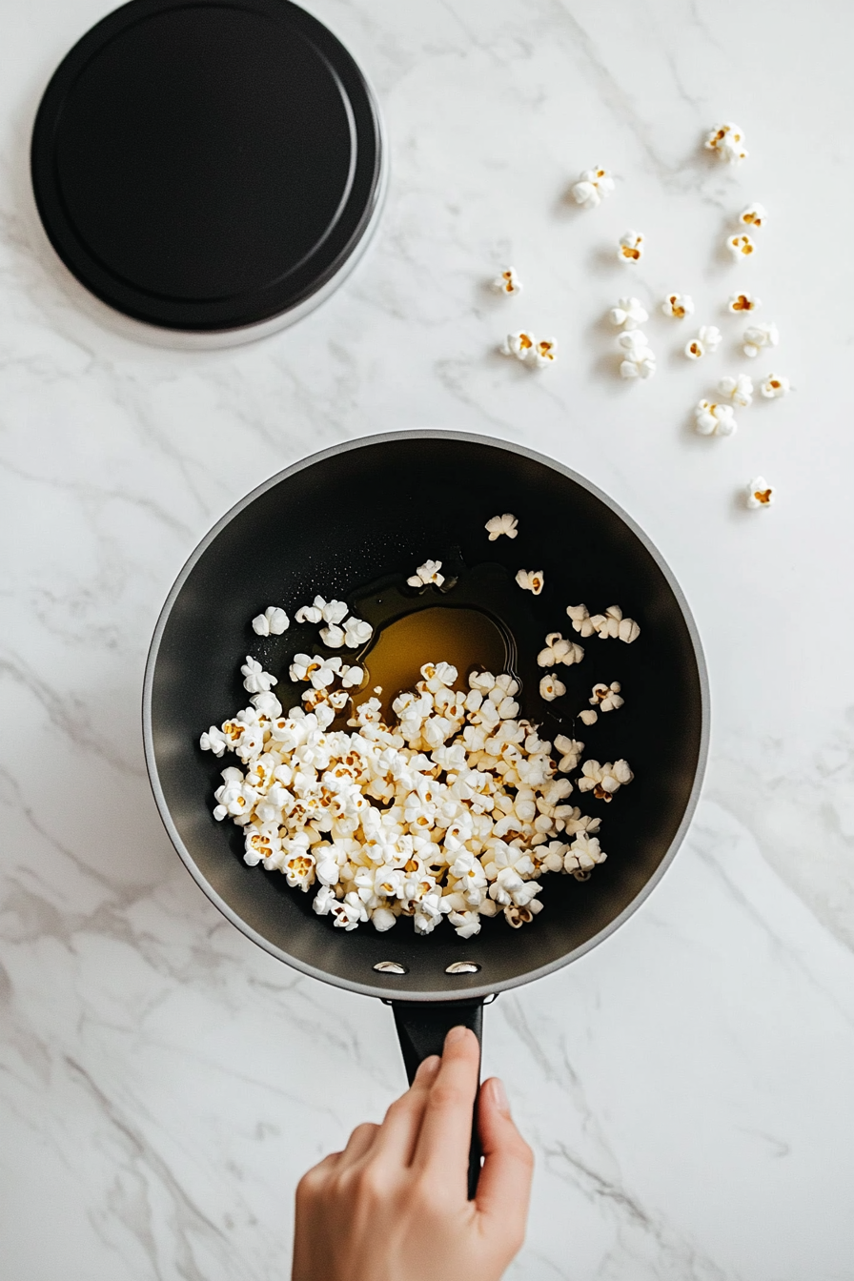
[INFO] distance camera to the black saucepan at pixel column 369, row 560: 68.5 centimeters
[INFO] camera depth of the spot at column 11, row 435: 68.6 centimeters
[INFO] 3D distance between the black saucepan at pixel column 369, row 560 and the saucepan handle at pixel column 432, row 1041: 23.2 centimeters
